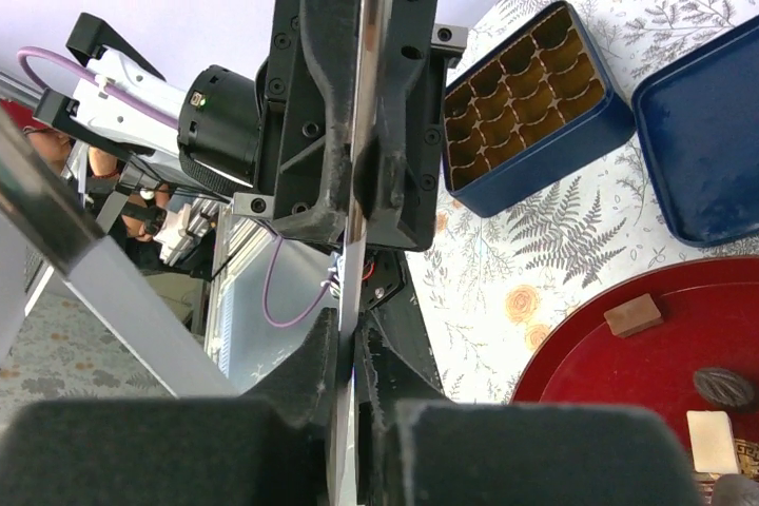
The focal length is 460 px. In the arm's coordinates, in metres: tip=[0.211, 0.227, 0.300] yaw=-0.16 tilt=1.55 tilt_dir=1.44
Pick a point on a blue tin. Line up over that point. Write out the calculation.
Blue tin: pixel (544, 159)
Where the gripper would land: (673, 462)
Error right in the picture ≈ 0.004 m
Error up in the picture ≈ 0.272 m
Picture right, in the arm's axes = (cos(yaw), sin(yaw)) = (cos(-0.16), sin(-0.16)) = (0.987, -0.159)
Picture up, in the arm's axes = (-sin(yaw), cos(yaw)) = (0.159, 0.987)
Move = error right * picture right + error up * picture up = 0.004 * (0.987, -0.159) + 0.272 * (0.159, 0.987) = (0.047, 0.268) m
Target = tip + move = (0.211, 0.227) + (0.047, 0.268) = (0.258, 0.495) m
Length of the move = sqrt(0.047^2 + 0.268^2) = 0.272 m
Lined up before moving (within 0.02 m)? 0.272 >= 0.02, so no
